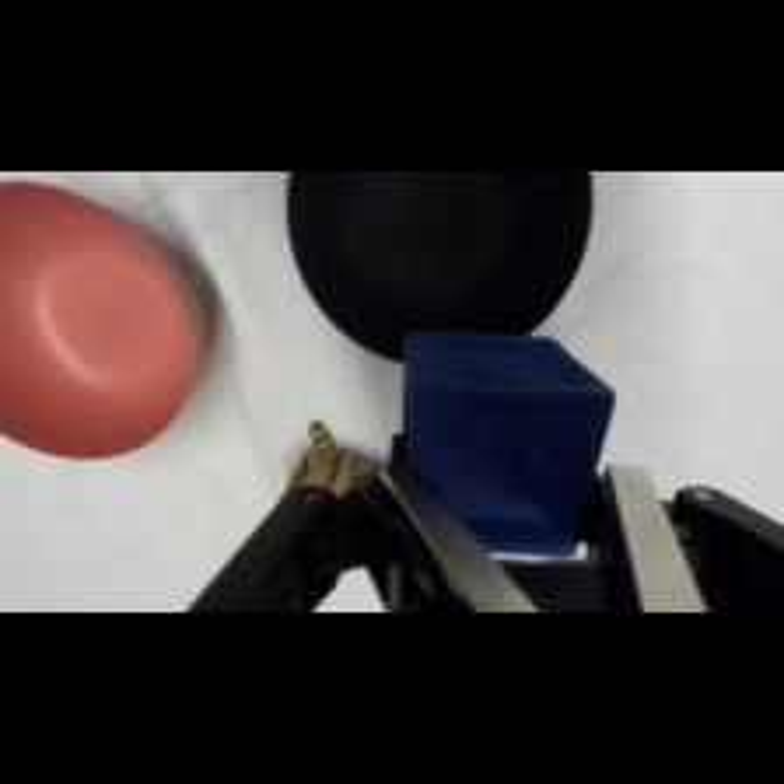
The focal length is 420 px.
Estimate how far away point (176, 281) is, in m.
0.258
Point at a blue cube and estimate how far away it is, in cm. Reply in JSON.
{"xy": [509, 435], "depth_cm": 11.5}
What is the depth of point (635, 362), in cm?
32.9
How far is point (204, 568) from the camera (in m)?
0.388
